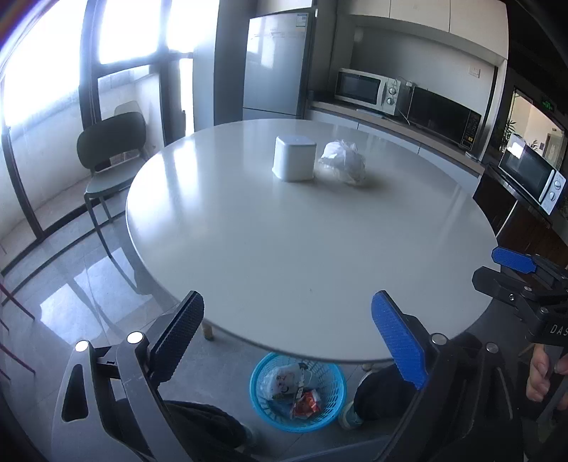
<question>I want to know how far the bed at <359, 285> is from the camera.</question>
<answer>There isn't a bed in this view.</answer>
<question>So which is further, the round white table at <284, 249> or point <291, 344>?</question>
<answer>That would be the round white table at <284, 249>.</answer>
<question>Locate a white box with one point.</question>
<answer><294, 158></answer>
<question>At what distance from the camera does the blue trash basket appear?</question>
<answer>The blue trash basket sits about 21.2 in away.</answer>
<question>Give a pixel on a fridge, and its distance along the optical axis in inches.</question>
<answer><277, 71>, 45.2 in</answer>
